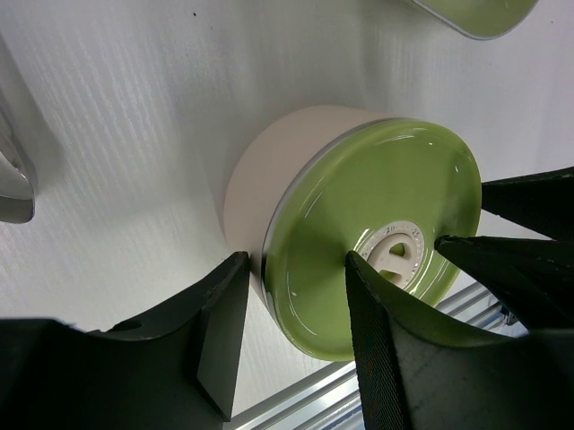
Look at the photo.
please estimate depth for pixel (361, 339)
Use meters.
0.108 m
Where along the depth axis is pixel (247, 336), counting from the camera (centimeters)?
23.0 cm
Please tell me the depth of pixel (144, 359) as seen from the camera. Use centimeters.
5.3 cm
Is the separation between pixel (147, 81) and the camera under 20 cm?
yes
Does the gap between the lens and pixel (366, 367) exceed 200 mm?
no
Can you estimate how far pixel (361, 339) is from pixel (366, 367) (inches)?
0.4 in
